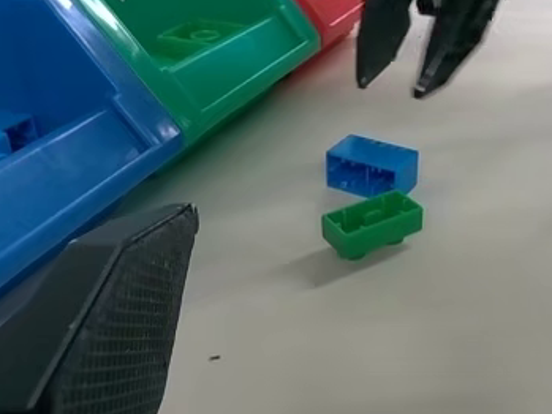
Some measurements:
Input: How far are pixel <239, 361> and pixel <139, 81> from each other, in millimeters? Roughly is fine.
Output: 111
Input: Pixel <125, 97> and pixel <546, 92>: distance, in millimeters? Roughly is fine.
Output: 217
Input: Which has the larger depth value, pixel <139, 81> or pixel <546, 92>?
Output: pixel <546, 92>
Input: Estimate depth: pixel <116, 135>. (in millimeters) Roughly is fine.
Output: 219
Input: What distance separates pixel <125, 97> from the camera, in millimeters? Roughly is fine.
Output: 226
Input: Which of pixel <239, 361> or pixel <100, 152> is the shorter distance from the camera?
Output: pixel <239, 361>
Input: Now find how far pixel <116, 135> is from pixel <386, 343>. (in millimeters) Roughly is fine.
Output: 114
